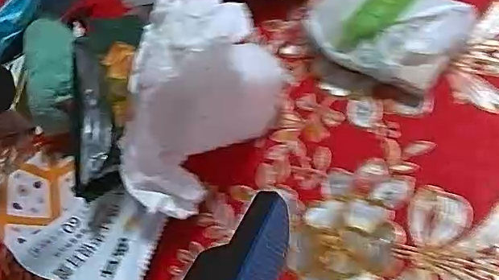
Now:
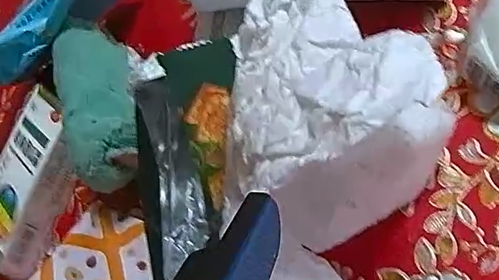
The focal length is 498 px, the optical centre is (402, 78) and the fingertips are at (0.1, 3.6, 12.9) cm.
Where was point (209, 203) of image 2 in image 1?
[114, 125]
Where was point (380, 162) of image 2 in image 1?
[217, 89]
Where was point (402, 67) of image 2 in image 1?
[222, 19]
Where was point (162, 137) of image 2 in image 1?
[89, 81]
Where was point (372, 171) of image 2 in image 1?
[212, 95]
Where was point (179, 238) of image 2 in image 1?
[97, 161]
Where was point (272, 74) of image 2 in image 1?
[163, 38]
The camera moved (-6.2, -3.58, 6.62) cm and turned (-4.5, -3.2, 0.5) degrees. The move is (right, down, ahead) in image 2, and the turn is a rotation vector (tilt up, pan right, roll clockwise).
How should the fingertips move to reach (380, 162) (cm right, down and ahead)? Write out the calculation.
In image 1: (217, 89)
Lens distortion: too large to triangulate
Depth: about 14.2 cm
Right of the camera = (x - centre x) * depth / focal length = (380 - 402) * 14.2 / 498 = -0.6 cm
Down from the camera = (y - centre y) * depth / focal length = (162 - 78) * 14.2 / 498 = 2.4 cm
Offset = (right, down, depth) - fingertips = (-0.6, 2.4, 14.2) - (0.1, 3.6, 12.9) = (-0.7, -1.2, 1.3) cm
Between the fingers? no
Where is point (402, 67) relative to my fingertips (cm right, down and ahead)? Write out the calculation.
In image 1: (222, 19)
Lens distortion: too large to triangulate
Depth: about 12.6 cm
Right of the camera = (x - centre x) * depth / focal length = (402 - 402) * 12.6 / 498 = 0.0 cm
Down from the camera = (y - centre y) * depth / focal length = (67 - 78) * 12.6 / 498 = -0.3 cm
Offset = (right, down, depth) - fingertips = (0.0, -0.3, 12.6) - (0.1, 3.6, 12.9) = (-0.1, -3.9, -0.3) cm
Between the fingers? no
